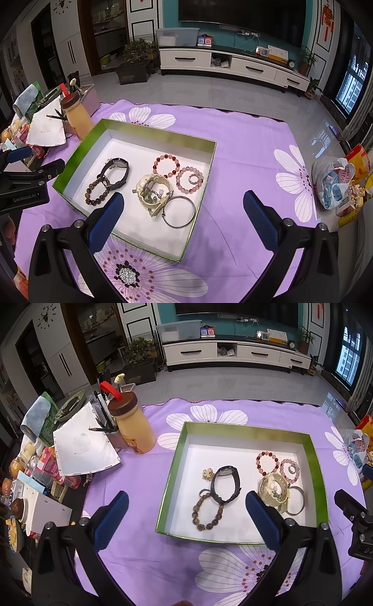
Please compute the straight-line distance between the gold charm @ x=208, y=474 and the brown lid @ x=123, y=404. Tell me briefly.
8.2in
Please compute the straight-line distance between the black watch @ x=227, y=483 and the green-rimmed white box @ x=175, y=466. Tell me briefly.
4.4in
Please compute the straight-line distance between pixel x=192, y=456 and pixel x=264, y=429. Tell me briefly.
6.3in
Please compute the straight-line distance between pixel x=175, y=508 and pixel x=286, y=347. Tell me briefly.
84.1in
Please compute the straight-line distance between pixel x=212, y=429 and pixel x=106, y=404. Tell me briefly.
10.4in
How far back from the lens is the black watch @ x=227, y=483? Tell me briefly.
The black watch @ x=227, y=483 sits about 10.5in away.
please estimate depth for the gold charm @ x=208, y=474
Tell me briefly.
Roughly 10.8in from the viewpoint.
